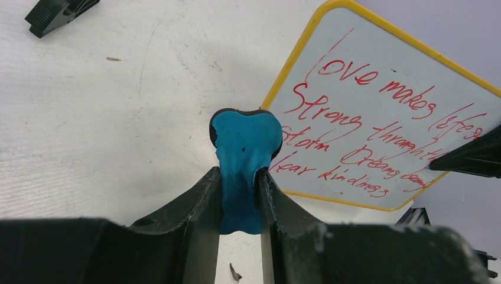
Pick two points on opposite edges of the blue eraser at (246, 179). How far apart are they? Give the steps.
Actual size ≈ 6.7 cm
Edge pixels: (245, 111), (247, 233)
Size in pixels = √((247 - 245)² + (233 - 111)²) = 122 px
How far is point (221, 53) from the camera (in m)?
0.34
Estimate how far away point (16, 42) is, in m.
0.20
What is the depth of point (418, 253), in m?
0.03
